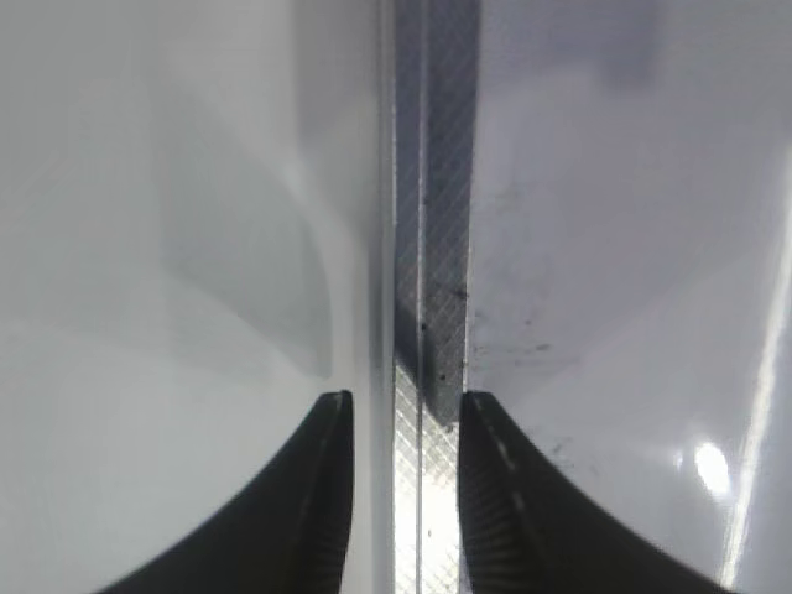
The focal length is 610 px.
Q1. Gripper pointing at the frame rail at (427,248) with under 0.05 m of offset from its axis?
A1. yes

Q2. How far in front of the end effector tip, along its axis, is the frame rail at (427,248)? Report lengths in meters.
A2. around 0.013 m

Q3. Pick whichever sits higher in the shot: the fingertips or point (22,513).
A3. the fingertips

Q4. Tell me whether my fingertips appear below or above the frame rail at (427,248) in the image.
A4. below

